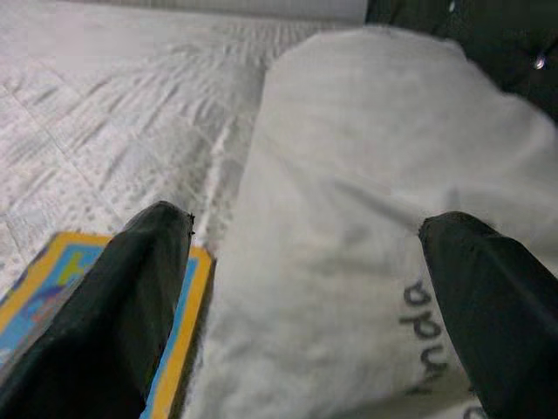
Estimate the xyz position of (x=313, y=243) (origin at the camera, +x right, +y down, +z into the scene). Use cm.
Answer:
(2.3, 2.5, 23.0)

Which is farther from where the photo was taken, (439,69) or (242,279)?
(439,69)

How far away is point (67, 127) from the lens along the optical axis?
1.854 feet

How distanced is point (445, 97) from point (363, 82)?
0.256ft

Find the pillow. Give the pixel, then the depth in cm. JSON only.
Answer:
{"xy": [366, 217], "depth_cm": 22.6}

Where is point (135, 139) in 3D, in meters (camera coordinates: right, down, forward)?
(-0.222, -0.103, 0.553)

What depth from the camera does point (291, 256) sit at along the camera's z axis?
0.763ft

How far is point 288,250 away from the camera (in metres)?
0.235

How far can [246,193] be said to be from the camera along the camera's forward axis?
0.320 metres

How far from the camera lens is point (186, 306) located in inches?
12.62

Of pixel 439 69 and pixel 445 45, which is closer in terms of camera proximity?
pixel 439 69

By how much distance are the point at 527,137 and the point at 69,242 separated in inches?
16.92

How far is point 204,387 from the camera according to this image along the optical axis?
0.242 meters

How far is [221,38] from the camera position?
3.330 feet

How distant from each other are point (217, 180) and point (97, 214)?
15.6cm

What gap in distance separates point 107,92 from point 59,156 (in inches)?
9.45

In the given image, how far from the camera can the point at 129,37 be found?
38.22 inches

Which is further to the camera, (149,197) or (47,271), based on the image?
(149,197)
